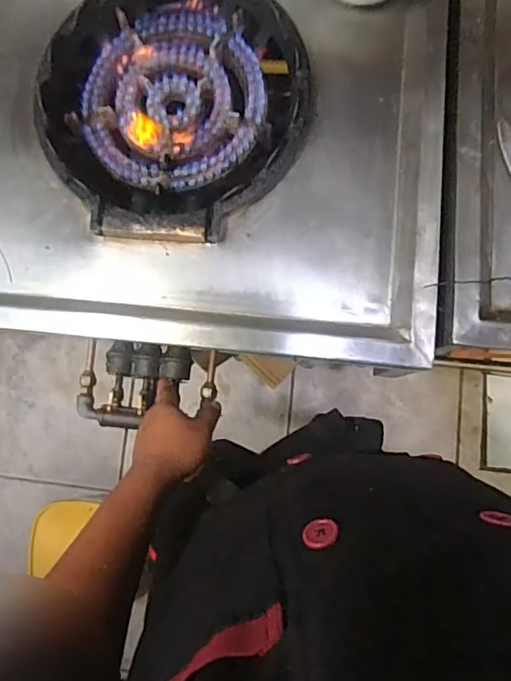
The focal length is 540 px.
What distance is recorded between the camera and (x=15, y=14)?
0.660m

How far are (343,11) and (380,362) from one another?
0.444m

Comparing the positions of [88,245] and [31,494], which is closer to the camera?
[88,245]

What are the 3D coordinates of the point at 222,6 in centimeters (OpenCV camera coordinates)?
(-4.3, -42.2, 65.6)

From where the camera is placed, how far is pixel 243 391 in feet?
4.607

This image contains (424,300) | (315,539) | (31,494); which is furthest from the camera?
(31,494)

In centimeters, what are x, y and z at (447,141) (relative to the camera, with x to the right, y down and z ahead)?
(21.9, -23.2, 63.1)

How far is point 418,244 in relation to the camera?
619mm

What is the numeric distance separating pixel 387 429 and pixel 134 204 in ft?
3.155

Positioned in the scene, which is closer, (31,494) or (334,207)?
(334,207)

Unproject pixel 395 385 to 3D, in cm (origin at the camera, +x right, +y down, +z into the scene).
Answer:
(34.8, 10.9, 141.3)

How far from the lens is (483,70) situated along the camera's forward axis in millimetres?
639

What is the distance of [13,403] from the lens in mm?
1404

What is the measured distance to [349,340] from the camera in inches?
23.97

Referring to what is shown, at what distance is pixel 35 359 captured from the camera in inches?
55.42

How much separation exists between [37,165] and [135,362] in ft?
0.924

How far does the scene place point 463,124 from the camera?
63.1cm

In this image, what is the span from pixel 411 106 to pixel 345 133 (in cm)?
8.0

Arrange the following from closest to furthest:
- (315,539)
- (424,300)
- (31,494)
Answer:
(315,539)
(424,300)
(31,494)

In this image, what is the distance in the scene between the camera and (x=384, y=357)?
0.600m

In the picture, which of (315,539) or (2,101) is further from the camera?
(2,101)

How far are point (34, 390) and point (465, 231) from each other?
117.3 centimetres

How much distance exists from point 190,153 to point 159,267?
0.150 meters
